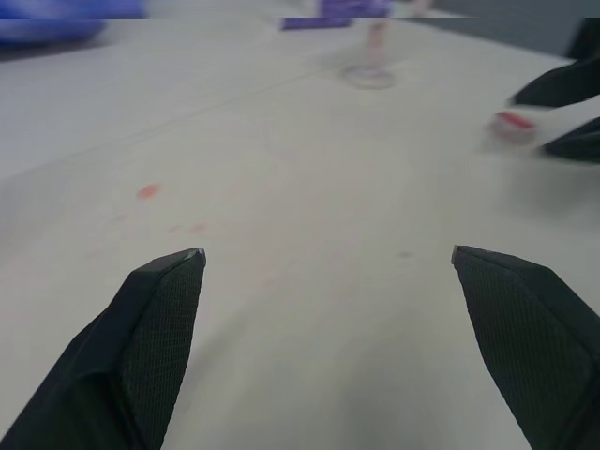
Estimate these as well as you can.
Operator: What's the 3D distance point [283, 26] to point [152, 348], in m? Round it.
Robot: Around 0.54 metres.
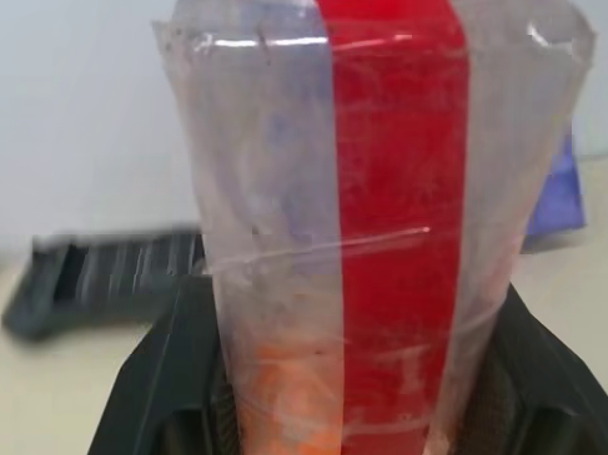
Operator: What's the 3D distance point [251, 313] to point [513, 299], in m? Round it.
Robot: Around 0.04 metres.
